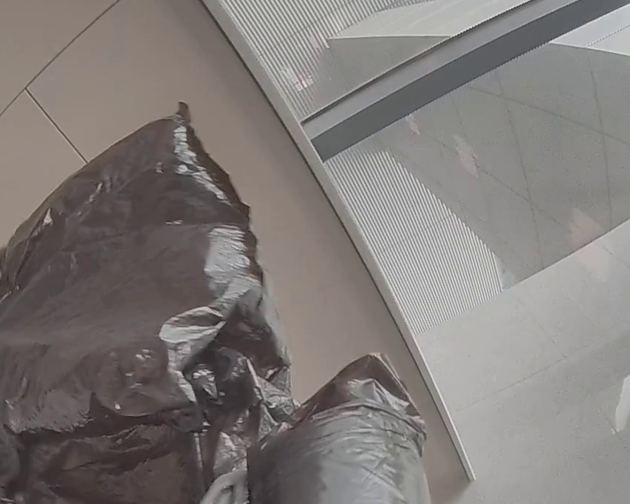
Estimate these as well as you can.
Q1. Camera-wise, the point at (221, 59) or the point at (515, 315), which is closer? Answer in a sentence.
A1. The nearer one is the point at (221, 59).

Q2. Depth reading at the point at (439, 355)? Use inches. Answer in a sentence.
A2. I'd say 49 in.

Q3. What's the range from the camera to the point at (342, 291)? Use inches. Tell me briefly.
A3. 22 in.

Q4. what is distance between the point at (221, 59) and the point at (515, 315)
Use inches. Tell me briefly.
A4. Close to 49 in.

